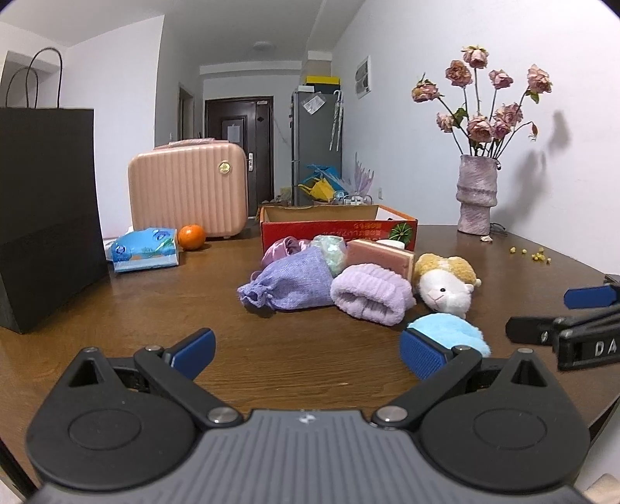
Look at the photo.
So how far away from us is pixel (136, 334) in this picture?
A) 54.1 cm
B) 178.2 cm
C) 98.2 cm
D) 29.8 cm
D
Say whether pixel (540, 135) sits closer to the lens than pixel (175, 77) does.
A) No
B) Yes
B
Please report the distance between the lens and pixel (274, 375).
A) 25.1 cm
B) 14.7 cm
A
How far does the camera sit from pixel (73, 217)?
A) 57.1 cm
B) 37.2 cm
B
